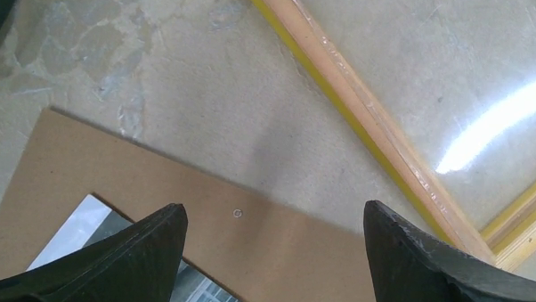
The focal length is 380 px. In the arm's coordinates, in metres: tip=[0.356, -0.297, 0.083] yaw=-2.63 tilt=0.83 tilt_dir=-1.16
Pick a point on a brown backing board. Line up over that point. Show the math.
Brown backing board: pixel (288, 261)
Where the gripper would land: (267, 189)
Gap right in the picture ~ 0.011 m
Gap up in the picture ~ -0.040 m
Picture right, in the arm's axes = (cos(yaw), sin(yaw)) = (cos(-2.63), sin(-2.63)) = (-0.872, -0.490)
Picture up, in the arm's axes = (-sin(yaw), cos(yaw)) = (0.490, -0.872)
Move = gap right * picture right + gap up * picture up = 0.011 * (-0.872, -0.490) + (-0.040) * (0.490, -0.872) = (-0.029, 0.029) m
Goal = tip + move = (0.356, -0.297) + (-0.029, 0.029) = (0.327, -0.268) m
Length of the move = sqrt((-0.029)**2 + 0.029**2) = 0.041 m
Lined up before the move (within 0.02 m)? 0.041 >= 0.02, so no
